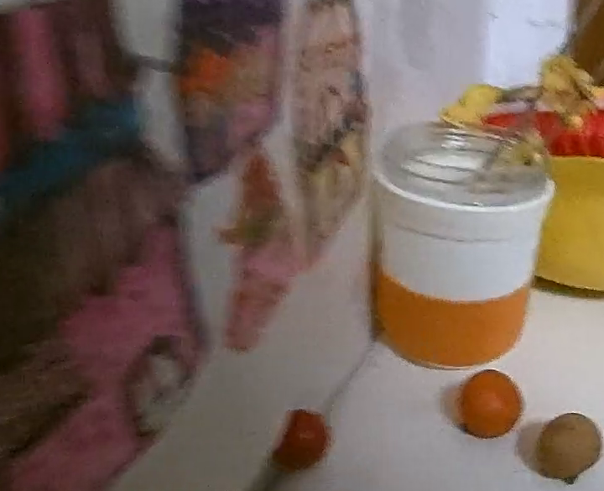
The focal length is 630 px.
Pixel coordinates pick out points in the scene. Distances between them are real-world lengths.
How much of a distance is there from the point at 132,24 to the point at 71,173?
0.111 feet

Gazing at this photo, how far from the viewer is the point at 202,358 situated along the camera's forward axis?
172 millimetres

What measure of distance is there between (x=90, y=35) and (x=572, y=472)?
0.747 ft

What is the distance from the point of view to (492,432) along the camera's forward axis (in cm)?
24.9

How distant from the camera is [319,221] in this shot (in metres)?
0.24

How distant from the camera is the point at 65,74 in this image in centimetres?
11.7

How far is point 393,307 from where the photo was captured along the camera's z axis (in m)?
0.31

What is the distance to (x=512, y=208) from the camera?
0.852ft

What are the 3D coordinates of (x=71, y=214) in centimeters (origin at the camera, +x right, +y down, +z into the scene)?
(-4.9, -0.8, 12.6)

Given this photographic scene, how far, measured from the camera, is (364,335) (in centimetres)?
31.8

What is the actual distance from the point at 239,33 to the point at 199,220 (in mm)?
52

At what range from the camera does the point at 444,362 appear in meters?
0.30

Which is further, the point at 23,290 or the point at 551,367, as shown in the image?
the point at 551,367

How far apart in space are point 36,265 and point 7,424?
33mm

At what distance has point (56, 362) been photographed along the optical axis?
0.13 m

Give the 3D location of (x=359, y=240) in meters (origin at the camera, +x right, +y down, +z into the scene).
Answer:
(0.027, -0.002, 0.291)

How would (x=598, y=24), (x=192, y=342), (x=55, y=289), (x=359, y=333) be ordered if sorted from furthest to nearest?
1. (x=598, y=24)
2. (x=359, y=333)
3. (x=192, y=342)
4. (x=55, y=289)

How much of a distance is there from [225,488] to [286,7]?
0.494 ft

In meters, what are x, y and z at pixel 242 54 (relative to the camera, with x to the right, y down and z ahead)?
(-0.018, -0.053, 0.169)

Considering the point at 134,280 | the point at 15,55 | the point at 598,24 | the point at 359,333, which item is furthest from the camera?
the point at 598,24

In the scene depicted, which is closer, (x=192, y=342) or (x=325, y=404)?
(x=192, y=342)

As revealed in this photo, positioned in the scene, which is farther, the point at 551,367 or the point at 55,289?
the point at 551,367
